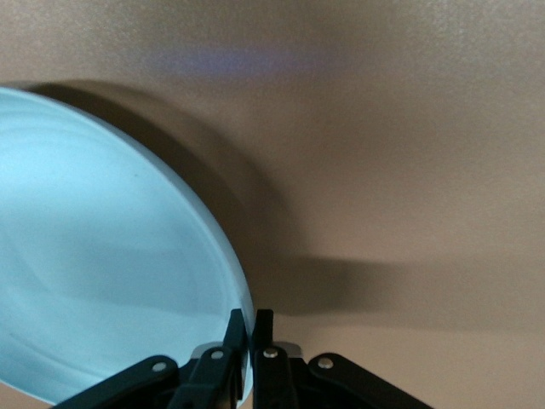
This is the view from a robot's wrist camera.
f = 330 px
Measure how far pixel (38,181) and the blue plate at (93,255) are from each other. Give it in cm.
4.2cm

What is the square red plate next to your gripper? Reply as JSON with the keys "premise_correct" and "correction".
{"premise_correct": false, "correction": "The plate next to the gripper is round and light blue, not square and red."}

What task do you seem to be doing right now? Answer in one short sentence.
I seem to be gripping a dish by its rim, either to pick it up or to put it down.

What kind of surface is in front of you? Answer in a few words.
A plain, tan-brown surface

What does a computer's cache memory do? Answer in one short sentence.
It keeps frequently used data close to the processor so it can be reached faster.

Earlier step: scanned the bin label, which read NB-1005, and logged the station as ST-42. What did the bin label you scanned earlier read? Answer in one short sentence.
The bin label read NB-1005.

